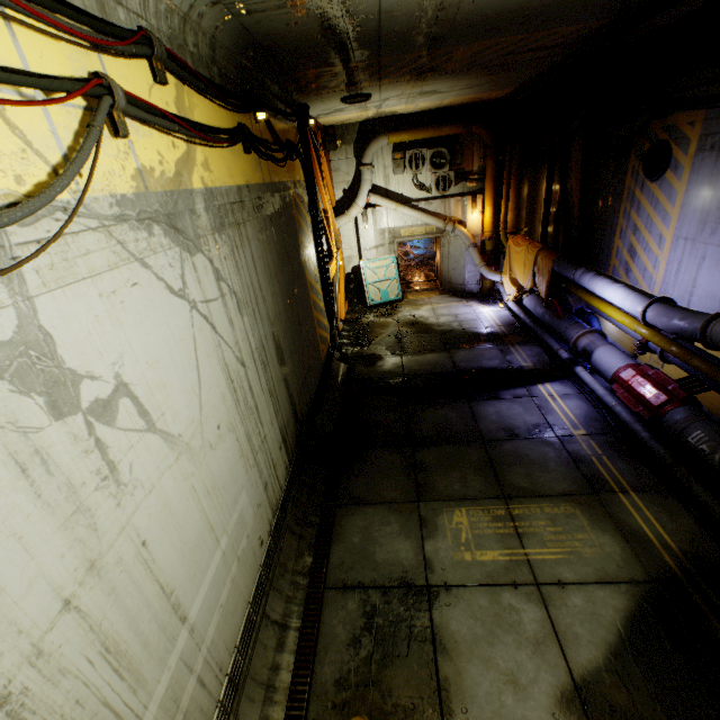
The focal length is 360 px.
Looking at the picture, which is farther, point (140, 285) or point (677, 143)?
point (677, 143)

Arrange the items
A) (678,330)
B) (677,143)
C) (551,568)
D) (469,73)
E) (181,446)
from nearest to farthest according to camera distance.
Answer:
(181,446) → (551,568) → (678,330) → (677,143) → (469,73)

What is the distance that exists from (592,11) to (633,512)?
8043mm

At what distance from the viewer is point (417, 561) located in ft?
17.9

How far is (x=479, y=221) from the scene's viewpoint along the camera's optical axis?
1496cm

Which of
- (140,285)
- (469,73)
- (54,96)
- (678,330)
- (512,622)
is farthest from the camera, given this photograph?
(469,73)

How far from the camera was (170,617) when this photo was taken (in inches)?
115

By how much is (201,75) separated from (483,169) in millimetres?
13166

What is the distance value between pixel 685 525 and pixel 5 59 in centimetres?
876

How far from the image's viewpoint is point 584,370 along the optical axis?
8977mm

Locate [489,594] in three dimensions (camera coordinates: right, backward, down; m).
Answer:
(1.78, -4.93, 3.21)

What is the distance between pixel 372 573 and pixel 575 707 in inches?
105

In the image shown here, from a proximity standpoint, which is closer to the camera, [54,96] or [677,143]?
[54,96]

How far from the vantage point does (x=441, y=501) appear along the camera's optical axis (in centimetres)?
639

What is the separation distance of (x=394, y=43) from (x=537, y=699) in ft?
30.4

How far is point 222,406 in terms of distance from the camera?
405 cm

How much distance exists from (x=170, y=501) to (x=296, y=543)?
3371 mm

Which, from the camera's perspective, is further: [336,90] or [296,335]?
[336,90]

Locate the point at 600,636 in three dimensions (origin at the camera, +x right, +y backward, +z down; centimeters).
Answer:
(291, -436, 334)

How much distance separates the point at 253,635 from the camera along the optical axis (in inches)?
171

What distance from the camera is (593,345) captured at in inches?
363

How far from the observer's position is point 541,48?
7.47 meters

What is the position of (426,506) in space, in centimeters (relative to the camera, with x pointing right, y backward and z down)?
(118, -632, 258)
